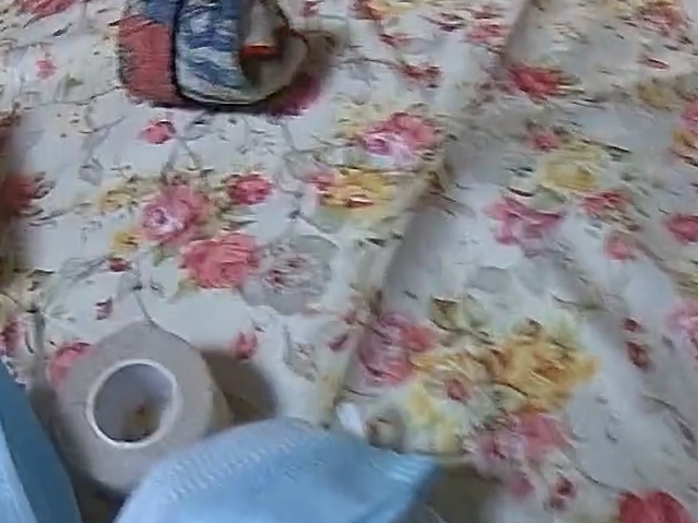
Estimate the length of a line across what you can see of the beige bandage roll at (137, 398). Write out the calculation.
Physical size ≈ 4.5 cm
Edges: (67, 447), (200, 356)
Size in pixels = √((200 − 67)² + (447 − 356)²) = 161 px
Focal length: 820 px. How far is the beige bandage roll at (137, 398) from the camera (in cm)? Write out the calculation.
Depth = focal length × physical size ÷ size in pixels = 820 × 4.5 ÷ 161 = 22.9 cm
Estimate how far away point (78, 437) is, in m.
0.212
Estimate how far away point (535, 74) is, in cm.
31.0
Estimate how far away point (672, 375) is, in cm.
23.7
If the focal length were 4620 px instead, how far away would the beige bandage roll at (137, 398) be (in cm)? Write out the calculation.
Depth = focal length × physical size ÷ size in pixels = 4620 × 4.5 ÷ 161 = 129.1 cm
